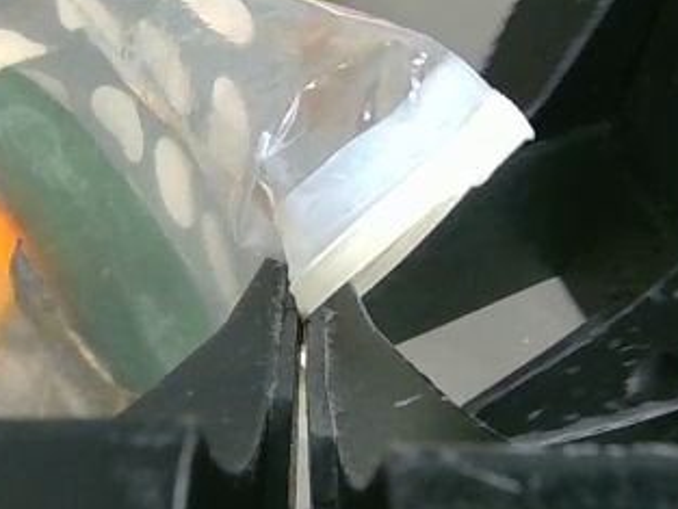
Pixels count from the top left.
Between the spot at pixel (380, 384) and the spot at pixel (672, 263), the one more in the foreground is the spot at pixel (380, 384).
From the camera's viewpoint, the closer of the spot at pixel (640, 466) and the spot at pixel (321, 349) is the spot at pixel (640, 466).
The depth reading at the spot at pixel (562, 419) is 5.9 in.
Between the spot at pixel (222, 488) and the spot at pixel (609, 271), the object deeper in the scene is the spot at pixel (609, 271).
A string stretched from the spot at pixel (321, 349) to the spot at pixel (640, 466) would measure 2.7 in.
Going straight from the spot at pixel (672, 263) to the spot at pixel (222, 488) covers 5.8 in.
